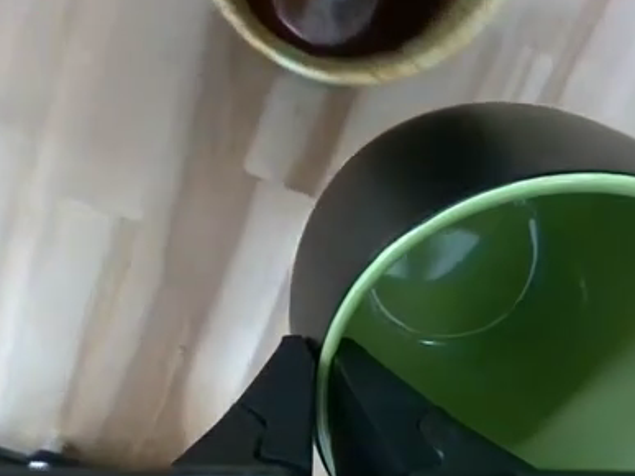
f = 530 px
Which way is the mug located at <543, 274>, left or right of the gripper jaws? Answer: right
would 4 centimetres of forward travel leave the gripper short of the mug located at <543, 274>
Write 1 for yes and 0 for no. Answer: 1
